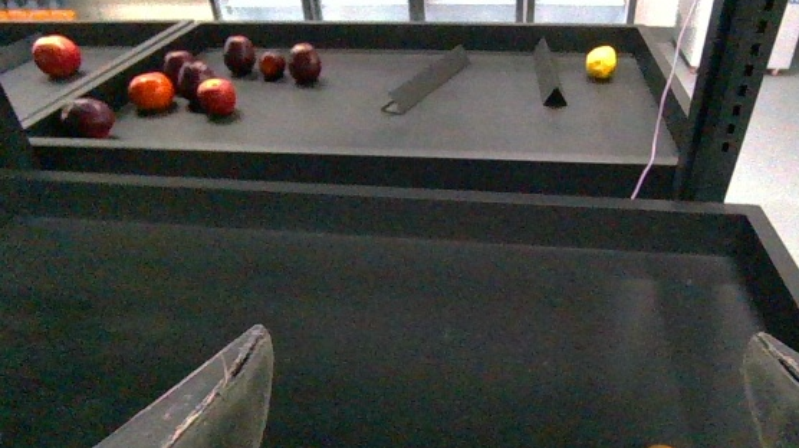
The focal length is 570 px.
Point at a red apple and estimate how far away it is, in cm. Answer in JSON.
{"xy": [55, 53], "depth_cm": 138.8}
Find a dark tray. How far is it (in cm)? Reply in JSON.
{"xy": [474, 343], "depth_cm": 65.7}
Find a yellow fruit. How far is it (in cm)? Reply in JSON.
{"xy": [601, 58], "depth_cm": 133.5}
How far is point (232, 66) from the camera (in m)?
1.401
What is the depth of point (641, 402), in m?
0.584
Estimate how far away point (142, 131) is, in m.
1.144
